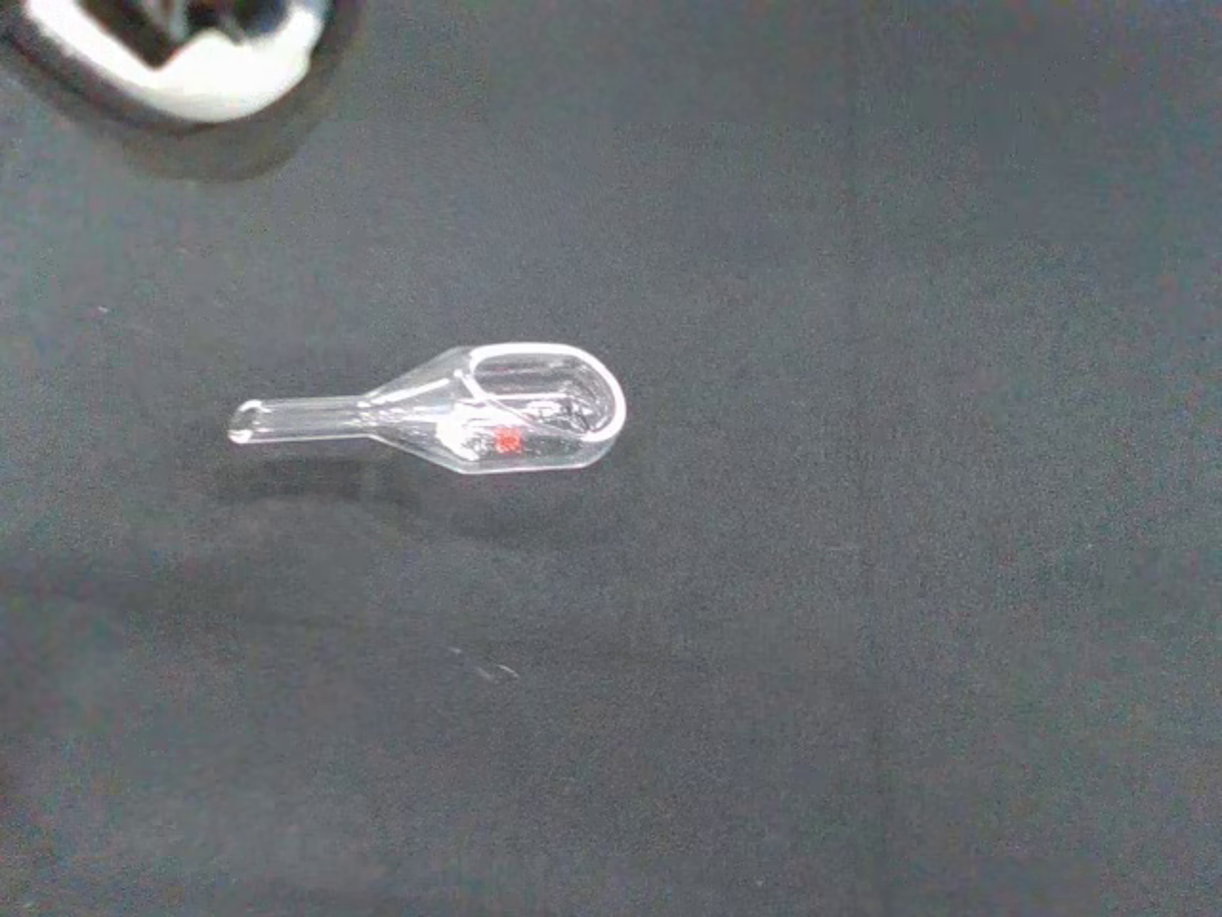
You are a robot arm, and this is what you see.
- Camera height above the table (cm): 28.6
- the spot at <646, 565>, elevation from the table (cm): 0.0
